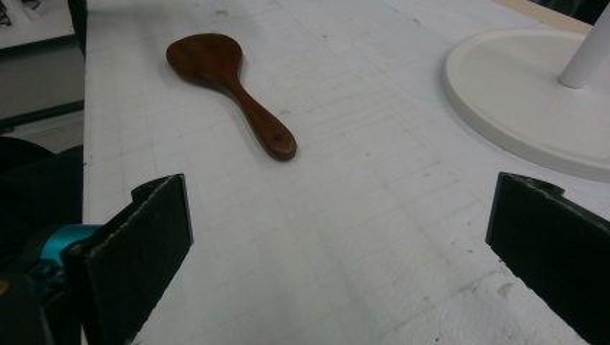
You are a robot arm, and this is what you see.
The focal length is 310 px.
is the spoon at <230, 79> closer than 50 centimeters to the camera
Write 1 for yes and 0 for no.
1
Is it more than 20 centimeters from the camera to the spot at pixel <171, 79>? Write 1 for yes and 0 for no.
1
Relative to the camera, is the spot at pixel <515, 187> farther off than the spot at pixel <442, 56>? Write 1 for yes and 0 for no.
0
Checking: how far is the spot at pixel <16, 229> from the spoon at <230, 79>, in centimeters? Digits only.
26.6
The spot at pixel <541, 150> — depth, in centimeters? Digits only.
21.7
What's the spatial distance between the spot at pixel <415, 150> and the spot at pixel <442, 56>, in centimeters? Digits only.
14.9
